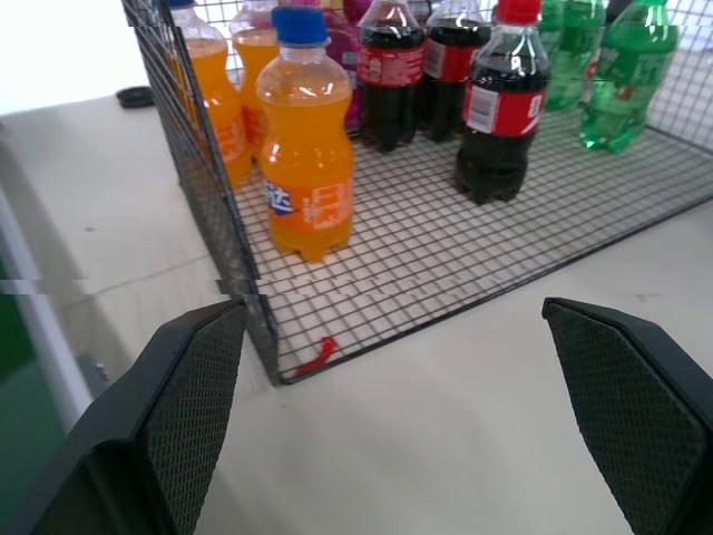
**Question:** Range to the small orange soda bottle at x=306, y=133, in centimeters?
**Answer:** 26.6 cm

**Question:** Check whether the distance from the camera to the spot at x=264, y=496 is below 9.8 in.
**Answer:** yes

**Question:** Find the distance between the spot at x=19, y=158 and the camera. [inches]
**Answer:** 16.8 in

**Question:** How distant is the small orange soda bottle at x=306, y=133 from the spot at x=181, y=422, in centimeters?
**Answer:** 22.5 cm

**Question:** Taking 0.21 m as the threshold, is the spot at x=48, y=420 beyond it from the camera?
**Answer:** no

